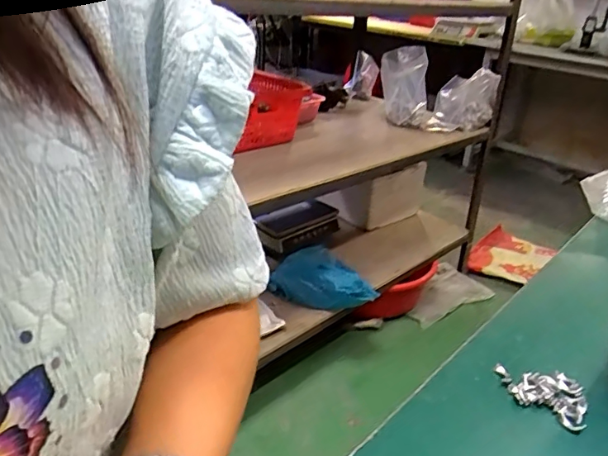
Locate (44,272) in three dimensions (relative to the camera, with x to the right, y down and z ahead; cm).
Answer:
(-8.3, 1.4, 16.9)

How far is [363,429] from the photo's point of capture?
122.6 cm

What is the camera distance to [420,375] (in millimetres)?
1361

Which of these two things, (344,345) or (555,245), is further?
(555,245)

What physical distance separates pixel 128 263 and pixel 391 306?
140.5 centimetres

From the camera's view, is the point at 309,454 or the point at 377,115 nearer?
the point at 309,454

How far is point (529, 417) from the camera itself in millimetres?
354

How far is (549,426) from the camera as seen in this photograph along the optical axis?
1.138ft

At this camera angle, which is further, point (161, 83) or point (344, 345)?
point (344, 345)

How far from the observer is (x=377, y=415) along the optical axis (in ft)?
4.149

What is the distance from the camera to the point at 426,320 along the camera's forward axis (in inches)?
63.66

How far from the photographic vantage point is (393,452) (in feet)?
1.048

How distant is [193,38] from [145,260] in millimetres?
107

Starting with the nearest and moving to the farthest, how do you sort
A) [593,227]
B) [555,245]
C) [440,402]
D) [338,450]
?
[440,402]
[593,227]
[338,450]
[555,245]

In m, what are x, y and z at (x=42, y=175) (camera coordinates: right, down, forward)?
(-0.087, -0.018, 0.176)

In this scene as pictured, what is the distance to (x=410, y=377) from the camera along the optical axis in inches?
53.25

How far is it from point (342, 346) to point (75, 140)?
1.417m

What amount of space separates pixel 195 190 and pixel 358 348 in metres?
1.342

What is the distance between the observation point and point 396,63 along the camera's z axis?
1.635m

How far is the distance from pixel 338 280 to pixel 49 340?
3.818ft

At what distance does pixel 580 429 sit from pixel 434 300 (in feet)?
4.670

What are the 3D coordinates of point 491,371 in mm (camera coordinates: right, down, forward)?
(147, 113, 393)

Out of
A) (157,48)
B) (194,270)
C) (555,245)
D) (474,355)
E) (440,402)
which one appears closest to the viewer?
(157,48)
